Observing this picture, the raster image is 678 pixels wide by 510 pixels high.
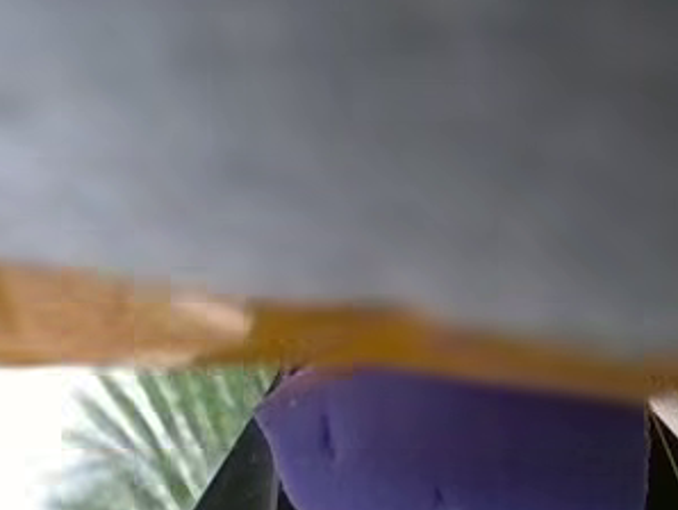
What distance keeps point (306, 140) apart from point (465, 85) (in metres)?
0.013

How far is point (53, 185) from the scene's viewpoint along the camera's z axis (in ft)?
0.248

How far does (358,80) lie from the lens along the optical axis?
6.9 centimetres

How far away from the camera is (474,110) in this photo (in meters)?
0.070

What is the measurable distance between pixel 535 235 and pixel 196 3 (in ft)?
0.108

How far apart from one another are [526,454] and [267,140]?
1.21 inches

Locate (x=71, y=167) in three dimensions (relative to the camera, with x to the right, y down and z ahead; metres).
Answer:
(-0.022, -0.007, 0.074)

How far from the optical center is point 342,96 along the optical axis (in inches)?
2.72

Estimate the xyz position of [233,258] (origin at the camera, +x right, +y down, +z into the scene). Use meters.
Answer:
(-0.009, 0.000, 0.079)

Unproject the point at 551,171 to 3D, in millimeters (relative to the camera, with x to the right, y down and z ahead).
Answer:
(17, -7, 73)

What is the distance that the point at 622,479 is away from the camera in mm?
62

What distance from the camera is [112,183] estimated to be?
75mm

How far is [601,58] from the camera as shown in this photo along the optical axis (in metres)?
0.070

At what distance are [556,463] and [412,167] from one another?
0.082 ft

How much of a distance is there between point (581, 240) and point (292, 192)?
0.082 feet

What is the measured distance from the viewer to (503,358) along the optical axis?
70mm

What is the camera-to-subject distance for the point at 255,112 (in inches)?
2.75
